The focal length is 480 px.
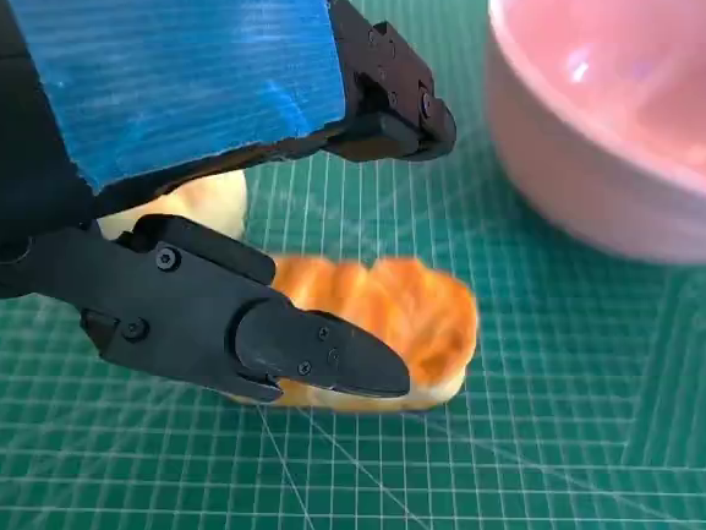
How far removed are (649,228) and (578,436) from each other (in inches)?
3.63

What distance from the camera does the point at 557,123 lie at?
0.180 m

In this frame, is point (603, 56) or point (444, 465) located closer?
point (444, 465)

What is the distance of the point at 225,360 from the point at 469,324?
110 millimetres

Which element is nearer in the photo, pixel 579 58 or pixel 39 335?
pixel 39 335

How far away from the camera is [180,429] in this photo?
0.640 ft

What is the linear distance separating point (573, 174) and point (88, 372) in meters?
0.219

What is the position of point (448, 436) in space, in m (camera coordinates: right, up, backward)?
(0.040, -0.072, -0.201)

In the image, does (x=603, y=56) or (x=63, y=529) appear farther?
(x=603, y=56)

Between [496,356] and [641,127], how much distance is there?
0.202m

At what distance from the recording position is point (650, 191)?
173 mm

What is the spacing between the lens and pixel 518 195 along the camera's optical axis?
0.274m

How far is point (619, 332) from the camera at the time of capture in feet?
0.762

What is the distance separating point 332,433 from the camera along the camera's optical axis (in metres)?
0.198

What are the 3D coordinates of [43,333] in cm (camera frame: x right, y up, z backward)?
(-13.7, -3.0, -21.2)

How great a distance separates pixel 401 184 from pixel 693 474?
0.627ft

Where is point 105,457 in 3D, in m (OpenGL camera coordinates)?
(-0.097, -0.075, -0.188)

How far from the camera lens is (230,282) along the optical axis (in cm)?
9.1

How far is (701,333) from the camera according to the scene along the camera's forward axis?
23.5cm

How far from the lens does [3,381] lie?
0.200 m
